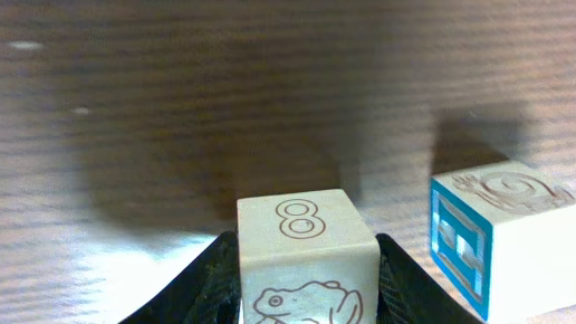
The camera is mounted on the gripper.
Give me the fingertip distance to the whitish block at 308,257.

I estimate 0.019 m.

